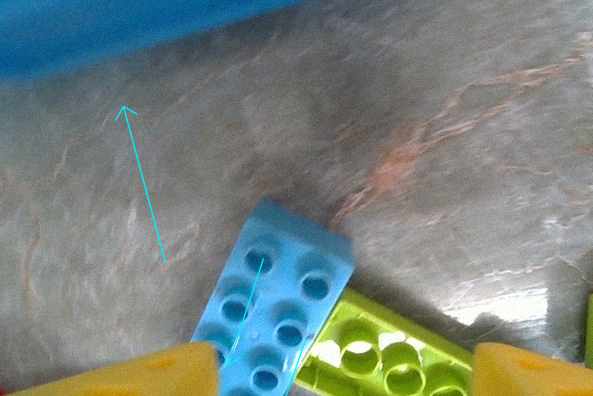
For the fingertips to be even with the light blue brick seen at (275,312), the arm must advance 2.3 cm.
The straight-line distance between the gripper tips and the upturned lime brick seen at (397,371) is 4.9 cm.
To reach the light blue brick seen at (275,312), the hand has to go left.
